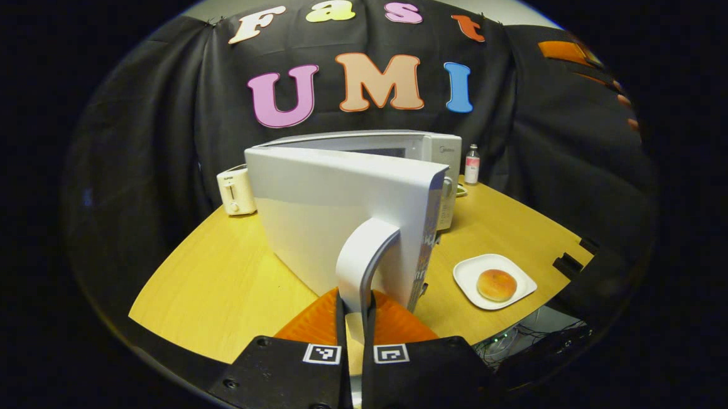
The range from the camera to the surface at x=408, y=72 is 62.7 cm.
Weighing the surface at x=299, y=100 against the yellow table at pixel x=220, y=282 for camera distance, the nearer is the yellow table at pixel x=220, y=282.
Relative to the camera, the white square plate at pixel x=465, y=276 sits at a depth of 29.4 cm.
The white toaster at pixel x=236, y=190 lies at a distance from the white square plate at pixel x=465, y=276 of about 64.6 cm.
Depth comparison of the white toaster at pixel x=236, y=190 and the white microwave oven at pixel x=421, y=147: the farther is the white toaster.
